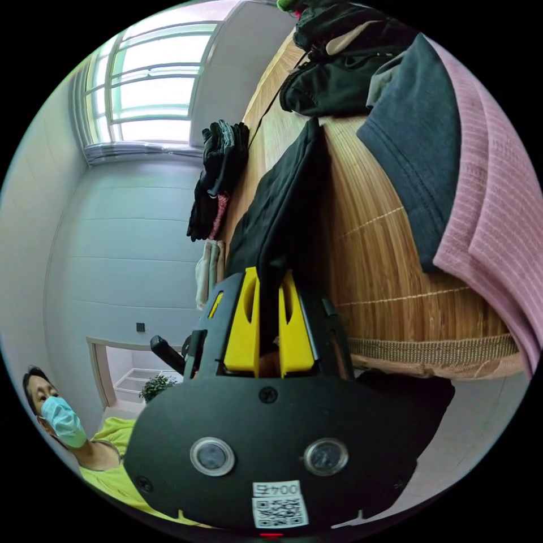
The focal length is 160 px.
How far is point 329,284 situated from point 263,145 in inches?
21.34

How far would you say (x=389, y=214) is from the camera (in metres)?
0.110

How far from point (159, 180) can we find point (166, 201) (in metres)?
0.481

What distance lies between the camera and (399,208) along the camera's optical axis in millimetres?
102

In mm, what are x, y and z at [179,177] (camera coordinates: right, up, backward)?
(-1532, 1630, -2019)

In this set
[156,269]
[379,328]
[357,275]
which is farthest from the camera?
[156,269]

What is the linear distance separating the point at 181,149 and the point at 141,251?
1.748m

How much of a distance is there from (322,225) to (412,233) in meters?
0.118

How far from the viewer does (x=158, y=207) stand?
1.829 metres

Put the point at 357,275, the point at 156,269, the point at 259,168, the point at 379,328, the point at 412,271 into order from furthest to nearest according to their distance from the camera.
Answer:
the point at 156,269, the point at 259,168, the point at 357,275, the point at 379,328, the point at 412,271

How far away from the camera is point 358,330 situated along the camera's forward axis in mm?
135

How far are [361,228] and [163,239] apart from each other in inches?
92.50

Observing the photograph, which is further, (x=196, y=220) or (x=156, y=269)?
(x=156, y=269)

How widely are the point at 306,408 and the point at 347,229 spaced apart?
0.163m

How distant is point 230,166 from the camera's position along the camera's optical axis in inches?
26.22

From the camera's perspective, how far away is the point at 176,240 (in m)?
1.897

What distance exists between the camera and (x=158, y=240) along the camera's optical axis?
5.854 ft

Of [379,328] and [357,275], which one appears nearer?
[379,328]

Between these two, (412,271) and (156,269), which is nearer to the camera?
(412,271)

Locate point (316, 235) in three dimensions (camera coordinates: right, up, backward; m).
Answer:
(0.058, 0.056, -0.203)

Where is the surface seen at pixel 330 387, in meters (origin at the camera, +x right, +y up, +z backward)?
(0.020, -0.039, -0.046)

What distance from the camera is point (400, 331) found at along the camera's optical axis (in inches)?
3.81

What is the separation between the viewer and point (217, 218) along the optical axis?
109.6 centimetres
